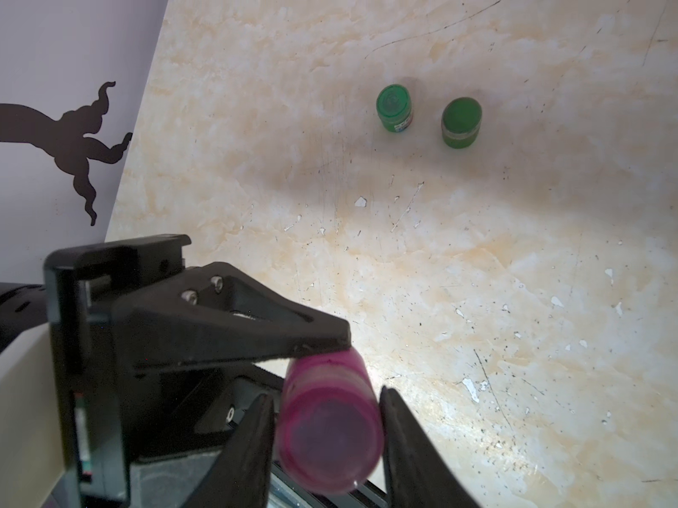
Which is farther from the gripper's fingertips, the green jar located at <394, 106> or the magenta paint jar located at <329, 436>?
green jar
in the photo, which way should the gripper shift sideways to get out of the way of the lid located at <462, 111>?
left
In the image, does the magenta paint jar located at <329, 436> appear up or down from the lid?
down
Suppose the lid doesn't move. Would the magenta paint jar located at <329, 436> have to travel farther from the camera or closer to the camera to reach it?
farther
